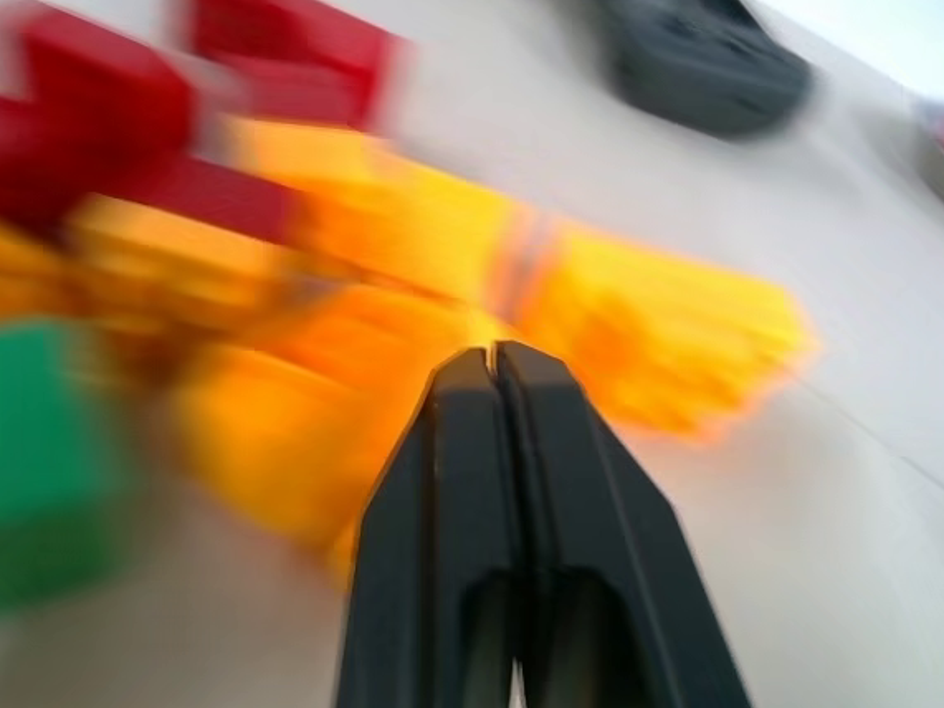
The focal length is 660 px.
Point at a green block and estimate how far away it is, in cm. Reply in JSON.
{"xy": [30, 472], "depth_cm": 9.2}
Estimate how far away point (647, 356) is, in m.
0.158
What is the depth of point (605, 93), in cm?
33.6
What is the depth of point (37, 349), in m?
0.105
